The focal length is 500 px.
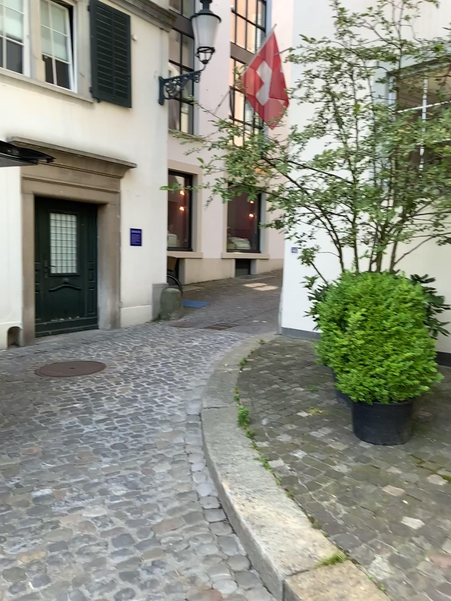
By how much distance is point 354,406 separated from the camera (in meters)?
3.34

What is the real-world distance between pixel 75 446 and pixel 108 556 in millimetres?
1256

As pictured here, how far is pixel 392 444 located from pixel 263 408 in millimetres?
1045

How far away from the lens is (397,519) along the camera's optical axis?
7.58ft

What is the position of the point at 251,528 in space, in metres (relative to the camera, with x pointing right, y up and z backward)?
(0.11, -1.06, -2.31)

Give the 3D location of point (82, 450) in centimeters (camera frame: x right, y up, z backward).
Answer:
(-94, -99, -327)

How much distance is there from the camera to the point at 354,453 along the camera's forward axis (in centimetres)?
301

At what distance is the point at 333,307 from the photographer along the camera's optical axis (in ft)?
10.5

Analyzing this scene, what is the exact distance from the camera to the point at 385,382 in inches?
120

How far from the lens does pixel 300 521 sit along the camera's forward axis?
231 cm

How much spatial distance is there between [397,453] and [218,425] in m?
1.22

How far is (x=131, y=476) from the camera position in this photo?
2938 millimetres

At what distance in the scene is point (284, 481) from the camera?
8.85 feet

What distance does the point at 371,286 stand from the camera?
313 centimetres

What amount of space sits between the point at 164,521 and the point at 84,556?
43 cm

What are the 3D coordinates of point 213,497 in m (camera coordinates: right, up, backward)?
(-0.07, -1.08, -2.71)
